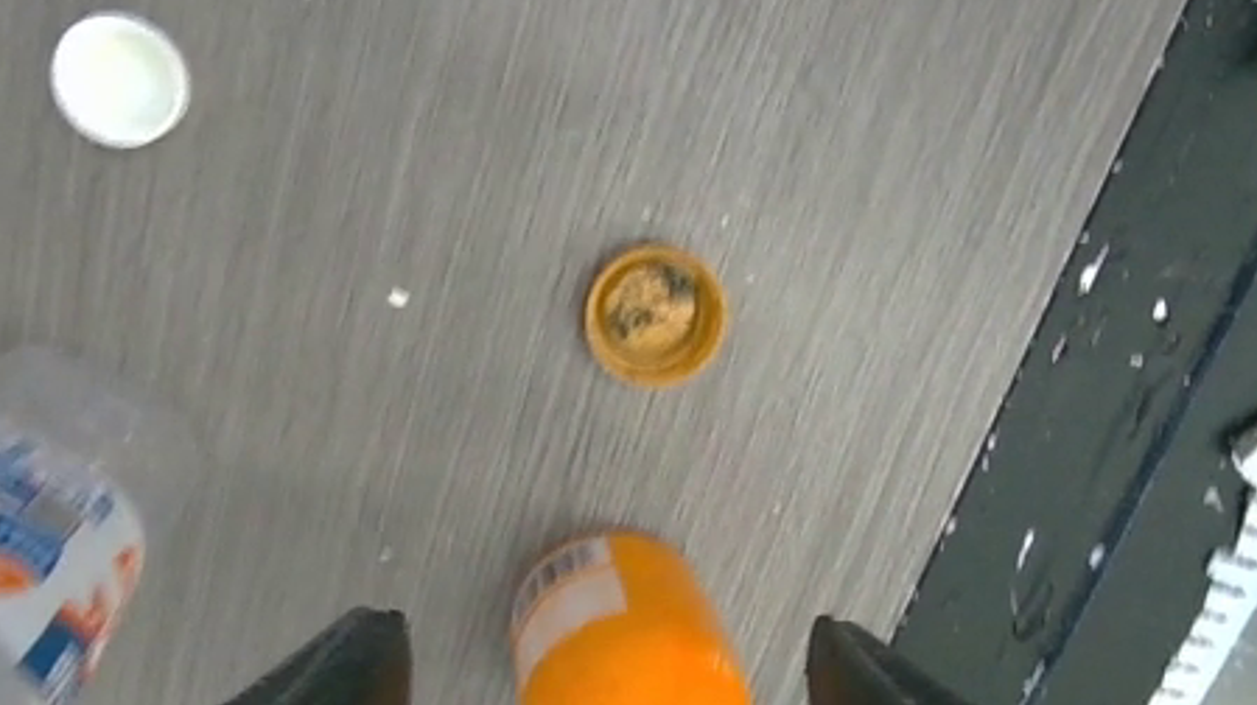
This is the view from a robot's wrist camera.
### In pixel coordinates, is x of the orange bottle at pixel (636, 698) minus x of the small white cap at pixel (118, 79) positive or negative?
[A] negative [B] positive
[B] positive

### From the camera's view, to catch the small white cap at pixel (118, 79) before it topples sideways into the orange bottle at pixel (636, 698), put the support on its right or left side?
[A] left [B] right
[B] right

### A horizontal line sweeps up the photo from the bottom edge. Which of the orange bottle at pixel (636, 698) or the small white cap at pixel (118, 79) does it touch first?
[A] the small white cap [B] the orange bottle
[B] the orange bottle

